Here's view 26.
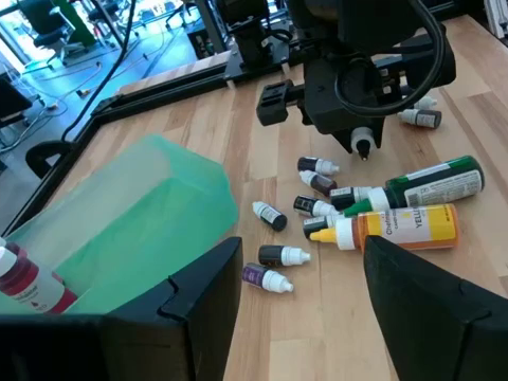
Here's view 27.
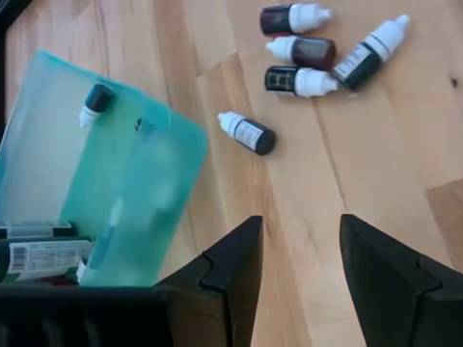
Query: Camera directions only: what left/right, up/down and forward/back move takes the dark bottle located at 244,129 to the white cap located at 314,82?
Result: 4.4 centimeters to the right; 2.6 centimeters up; 1.8 centimeters back
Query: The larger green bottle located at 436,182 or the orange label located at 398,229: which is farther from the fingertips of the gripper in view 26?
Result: the larger green bottle
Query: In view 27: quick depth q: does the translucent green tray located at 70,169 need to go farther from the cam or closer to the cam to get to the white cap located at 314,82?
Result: closer
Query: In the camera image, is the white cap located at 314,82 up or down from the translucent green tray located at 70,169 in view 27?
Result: up
